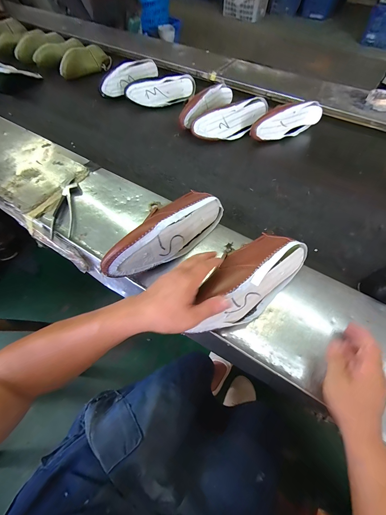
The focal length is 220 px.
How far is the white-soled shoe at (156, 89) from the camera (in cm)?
85.4
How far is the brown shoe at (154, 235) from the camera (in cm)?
44.1
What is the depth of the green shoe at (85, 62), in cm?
93.6
